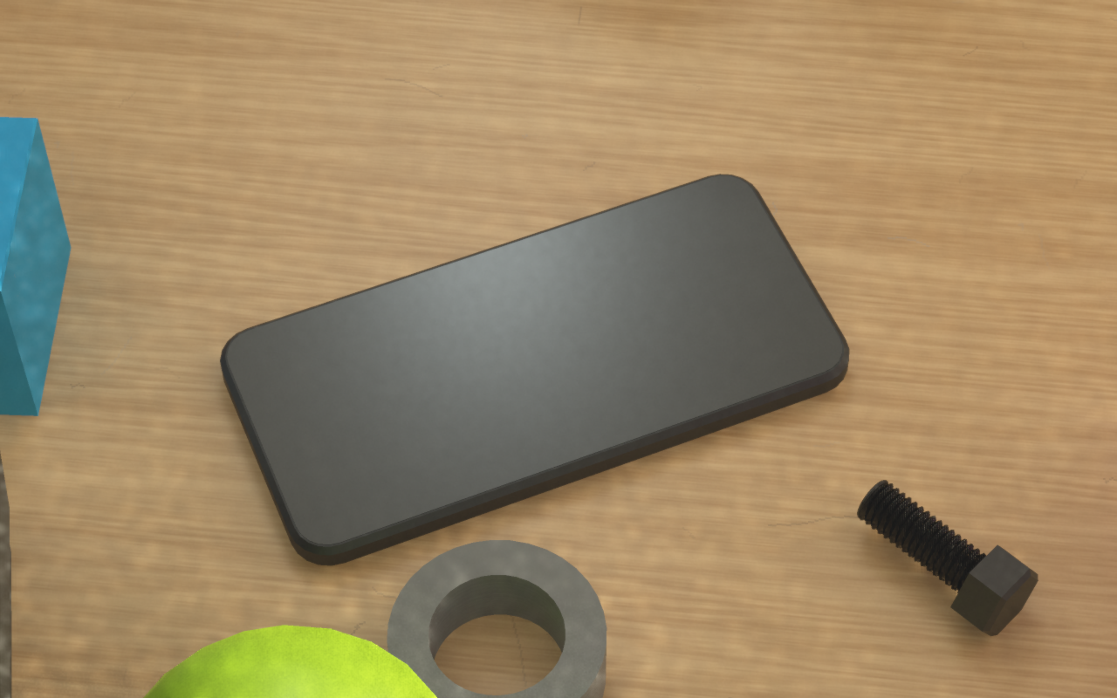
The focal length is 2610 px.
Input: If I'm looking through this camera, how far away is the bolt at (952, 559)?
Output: Roughly 0.625 metres
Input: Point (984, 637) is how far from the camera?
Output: Roughly 0.627 metres
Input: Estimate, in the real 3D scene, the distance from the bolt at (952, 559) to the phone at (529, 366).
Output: Roughly 0.118 metres
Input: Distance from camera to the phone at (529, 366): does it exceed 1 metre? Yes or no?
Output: No
